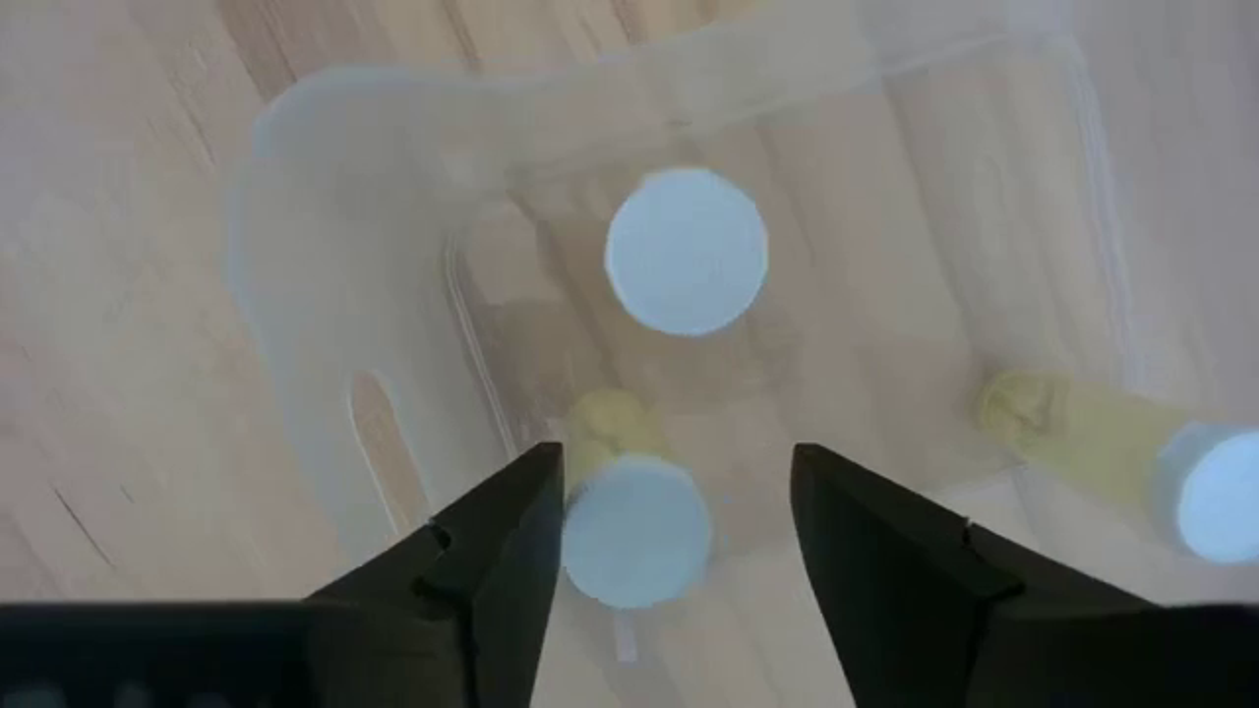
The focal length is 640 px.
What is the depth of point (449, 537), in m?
0.070
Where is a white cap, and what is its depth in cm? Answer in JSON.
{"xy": [689, 242], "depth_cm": 10.2}
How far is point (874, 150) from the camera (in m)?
0.167
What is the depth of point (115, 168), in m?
0.157
